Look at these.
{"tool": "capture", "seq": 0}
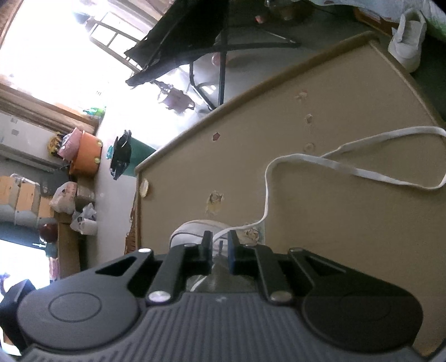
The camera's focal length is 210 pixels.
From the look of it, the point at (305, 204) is 0.174 m from the camera.
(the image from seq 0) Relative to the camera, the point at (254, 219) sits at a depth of 0.203 m.
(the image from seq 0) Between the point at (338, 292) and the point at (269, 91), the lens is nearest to the point at (338, 292).
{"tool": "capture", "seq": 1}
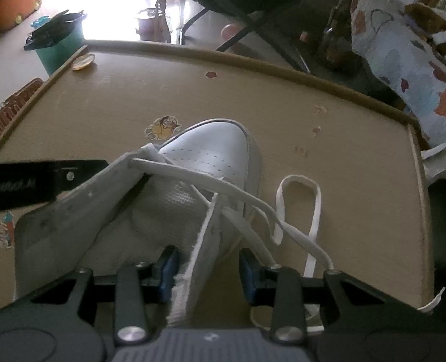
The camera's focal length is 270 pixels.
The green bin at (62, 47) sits 0.790 m from the camera.
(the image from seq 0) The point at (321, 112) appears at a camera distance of 0.184 m.
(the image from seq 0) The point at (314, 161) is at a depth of 0.177 m.
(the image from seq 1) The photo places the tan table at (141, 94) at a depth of 0.279 m.
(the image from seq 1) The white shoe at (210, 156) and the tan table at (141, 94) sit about 0.154 m from each other.
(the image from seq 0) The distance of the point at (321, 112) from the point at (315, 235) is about 0.122 m.
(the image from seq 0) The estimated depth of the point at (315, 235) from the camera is 0.161 m.
